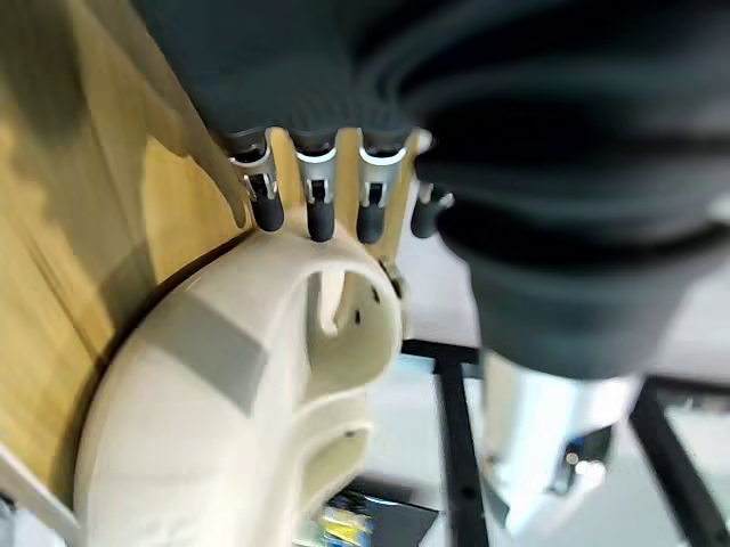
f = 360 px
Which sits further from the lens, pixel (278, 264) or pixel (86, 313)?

pixel (278, 264)

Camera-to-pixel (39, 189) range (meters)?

0.095m

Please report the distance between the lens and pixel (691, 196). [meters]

0.041m

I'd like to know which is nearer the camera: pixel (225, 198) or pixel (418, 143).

pixel (225, 198)

